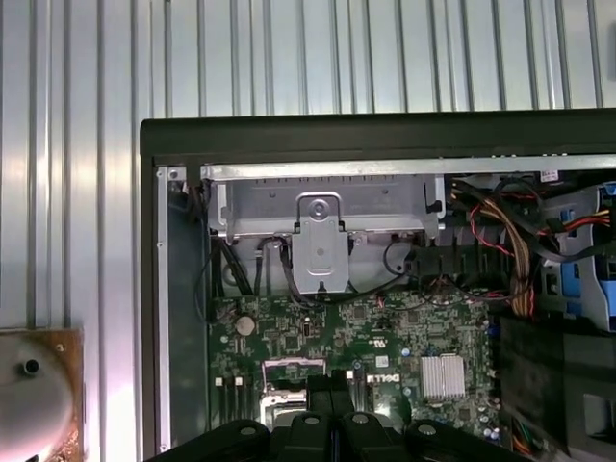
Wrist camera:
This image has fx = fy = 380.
Q: How many metres is the metal bracket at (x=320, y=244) from the camera along each axis? The axes are x right, y up, z backward; give signed x, y, z.
A: (0.012, -0.009, -0.335)
